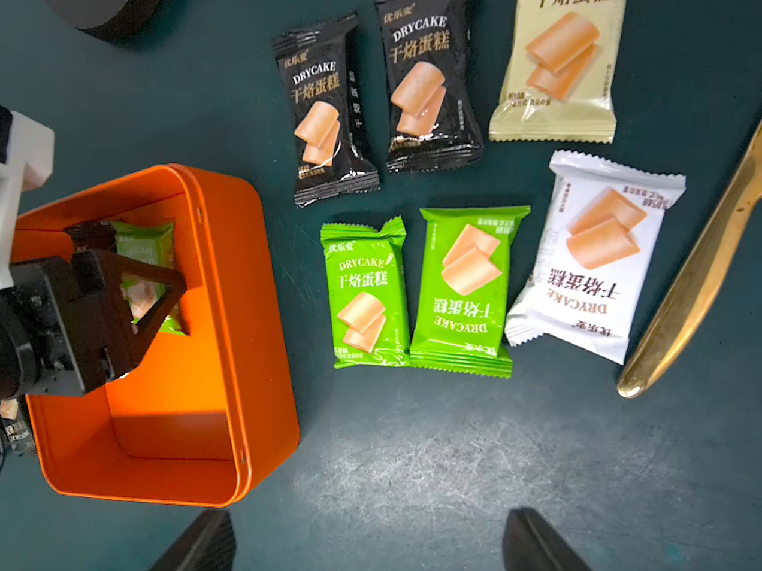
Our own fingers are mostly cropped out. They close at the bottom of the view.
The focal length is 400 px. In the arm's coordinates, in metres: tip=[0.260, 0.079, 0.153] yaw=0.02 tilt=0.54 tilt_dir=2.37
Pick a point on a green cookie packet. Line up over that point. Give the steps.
Green cookie packet: pixel (144, 246)
Going straight down, the gripper lands at: (463, 386)
Gap right in the picture ≈ -0.220 m
Gap up in the picture ≈ 0.075 m
Picture right, in the arm's axes = (cos(yaw), sin(yaw)) = (cos(0.02), sin(0.02)) = (1.000, 0.020)
Picture up, in the arm's axes = (-sin(yaw), cos(yaw)) = (-0.020, 1.000)
Move = gap right · picture right + gap up · picture up = -0.220 · (1.000, 0.020) + 0.075 · (-0.020, 1.000) = (-0.222, 0.071) m
Goal = tip + move = (0.260, 0.079) + (-0.222, 0.071) = (0.038, 0.150) m
Length of the move = √((-0.222)² + 0.071²) = 0.233 m
Lined up before moving (within 0.02 m)? 0.233 ≥ 0.02, so no
